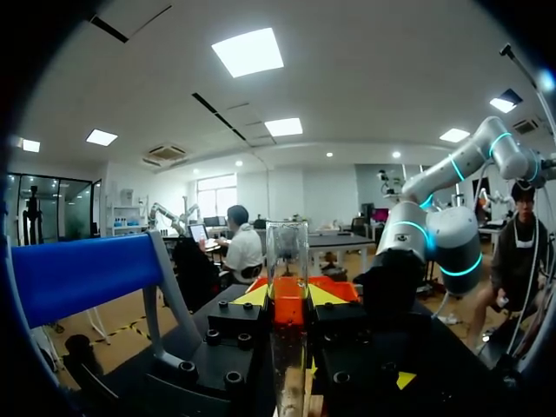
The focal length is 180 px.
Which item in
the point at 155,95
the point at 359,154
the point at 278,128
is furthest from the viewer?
the point at 359,154

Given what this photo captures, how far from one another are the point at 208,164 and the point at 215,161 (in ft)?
1.00

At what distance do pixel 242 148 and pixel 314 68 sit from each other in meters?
2.64

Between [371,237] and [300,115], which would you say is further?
[371,237]

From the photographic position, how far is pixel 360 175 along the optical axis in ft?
16.58

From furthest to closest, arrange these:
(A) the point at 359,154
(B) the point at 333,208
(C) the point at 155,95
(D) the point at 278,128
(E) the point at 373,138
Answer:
1. (B) the point at 333,208
2. (A) the point at 359,154
3. (E) the point at 373,138
4. (D) the point at 278,128
5. (C) the point at 155,95

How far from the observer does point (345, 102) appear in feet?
7.26

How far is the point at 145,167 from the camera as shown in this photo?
12.358 feet

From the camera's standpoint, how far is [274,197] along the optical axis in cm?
531.1

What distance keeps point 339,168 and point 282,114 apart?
3.02 metres

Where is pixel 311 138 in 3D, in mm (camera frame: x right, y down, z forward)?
(504, -1642, 3563)

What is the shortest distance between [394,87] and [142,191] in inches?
223.73

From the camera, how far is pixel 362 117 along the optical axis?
102.29 inches

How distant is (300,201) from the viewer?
17.124 feet

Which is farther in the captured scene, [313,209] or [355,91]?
[313,209]

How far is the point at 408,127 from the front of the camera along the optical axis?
264.8cm

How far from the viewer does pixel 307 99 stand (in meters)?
2.18

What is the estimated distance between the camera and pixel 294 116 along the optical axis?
2.67 metres

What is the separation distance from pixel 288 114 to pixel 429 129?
2791 mm

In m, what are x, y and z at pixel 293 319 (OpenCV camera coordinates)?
(0.003, 0.052, 0.085)

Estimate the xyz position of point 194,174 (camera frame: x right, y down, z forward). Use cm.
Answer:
(-282.3, -132.4, 500.0)

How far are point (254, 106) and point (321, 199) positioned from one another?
3.40 metres

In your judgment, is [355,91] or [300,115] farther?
[300,115]
